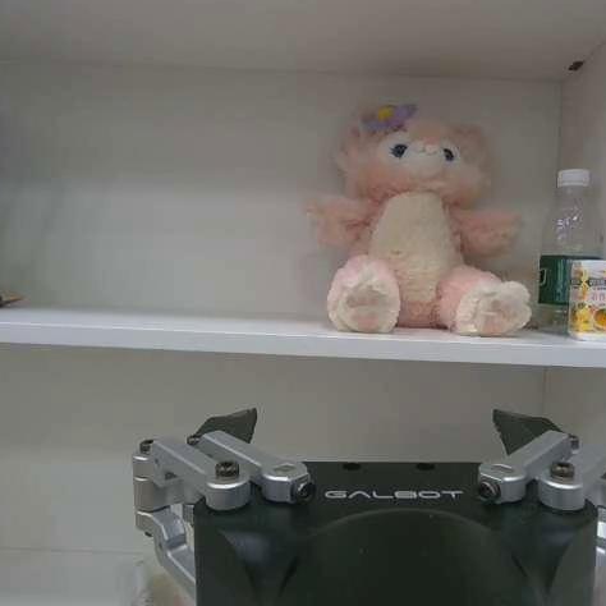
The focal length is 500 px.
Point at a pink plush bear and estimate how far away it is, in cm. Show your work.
Pixel: (416, 173)
Edges: (319, 239), (501, 212)
Span in pixels = √((501 − 319)² + (239 − 212)²) = 184 px
True span ≈ 21.2 cm
Distance = focal length × true span ÷ span in pixels = 500 × 21.2 ÷ 184 = 57.6 cm
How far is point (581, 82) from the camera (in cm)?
60.7
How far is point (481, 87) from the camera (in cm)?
66.3
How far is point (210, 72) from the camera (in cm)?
66.2
